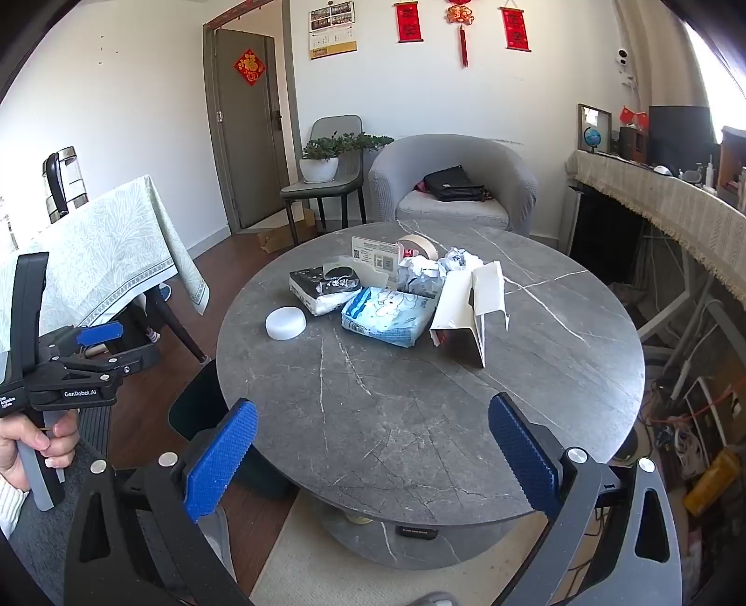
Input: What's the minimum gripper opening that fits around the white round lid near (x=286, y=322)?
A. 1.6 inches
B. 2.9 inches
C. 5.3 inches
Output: A.
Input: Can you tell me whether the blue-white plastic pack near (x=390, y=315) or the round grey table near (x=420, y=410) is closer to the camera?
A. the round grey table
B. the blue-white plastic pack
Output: A.
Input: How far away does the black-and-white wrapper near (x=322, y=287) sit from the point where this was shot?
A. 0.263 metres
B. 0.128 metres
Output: A.
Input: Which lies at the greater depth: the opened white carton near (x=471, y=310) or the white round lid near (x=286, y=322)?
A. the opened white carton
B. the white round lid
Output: B.
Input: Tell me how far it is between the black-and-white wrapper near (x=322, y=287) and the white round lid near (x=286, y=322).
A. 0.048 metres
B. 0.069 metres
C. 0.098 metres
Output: A.
